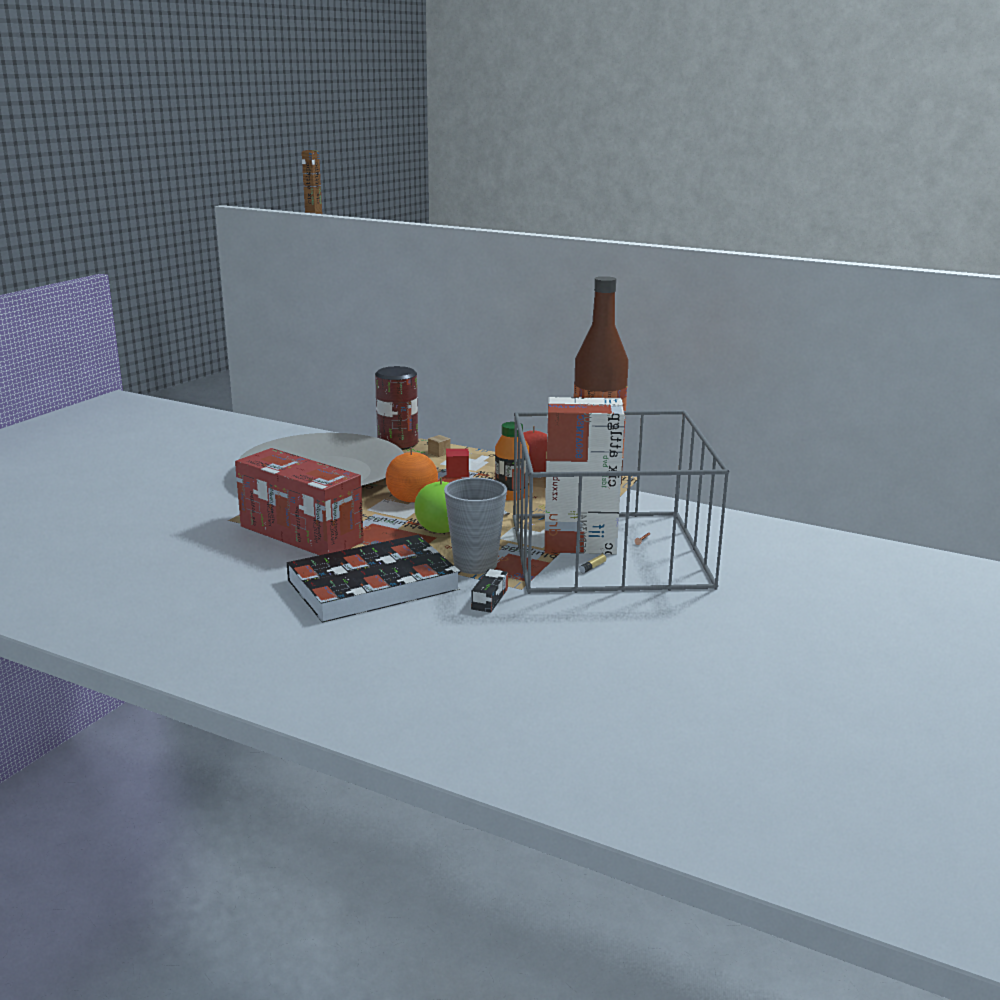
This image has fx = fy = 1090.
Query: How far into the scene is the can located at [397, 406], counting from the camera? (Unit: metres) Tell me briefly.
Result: It's about 1.7 meters away.
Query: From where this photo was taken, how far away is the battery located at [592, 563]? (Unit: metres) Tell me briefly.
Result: About 1.3 meters.
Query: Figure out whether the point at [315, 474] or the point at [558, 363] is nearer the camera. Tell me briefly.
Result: The point at [315, 474] is nearer the lens.
